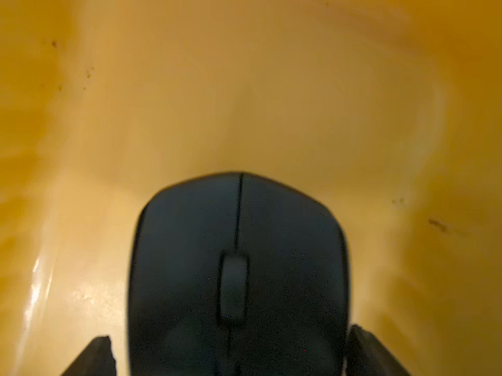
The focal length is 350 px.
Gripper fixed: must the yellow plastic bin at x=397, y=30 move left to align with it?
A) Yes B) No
A
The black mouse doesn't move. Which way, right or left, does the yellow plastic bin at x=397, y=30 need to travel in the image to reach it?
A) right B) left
B
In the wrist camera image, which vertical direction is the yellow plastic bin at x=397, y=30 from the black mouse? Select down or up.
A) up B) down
A
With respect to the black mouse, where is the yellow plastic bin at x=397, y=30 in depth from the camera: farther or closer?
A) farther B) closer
A
